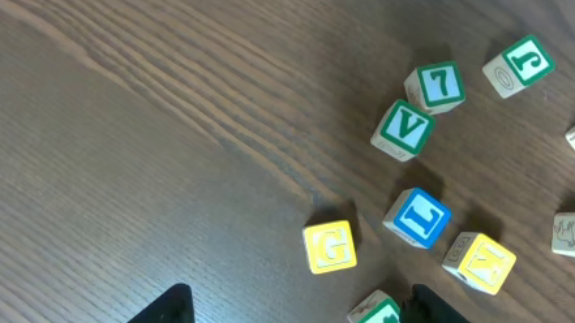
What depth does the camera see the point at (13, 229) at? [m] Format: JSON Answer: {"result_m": 0.303}
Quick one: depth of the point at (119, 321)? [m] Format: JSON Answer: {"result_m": 0.296}
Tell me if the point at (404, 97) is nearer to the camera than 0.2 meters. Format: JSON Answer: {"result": false}
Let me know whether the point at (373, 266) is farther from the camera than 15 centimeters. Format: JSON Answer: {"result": true}
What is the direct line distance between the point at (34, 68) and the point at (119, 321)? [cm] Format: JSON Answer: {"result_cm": 19.7}
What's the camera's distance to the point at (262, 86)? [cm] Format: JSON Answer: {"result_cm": 32.1}
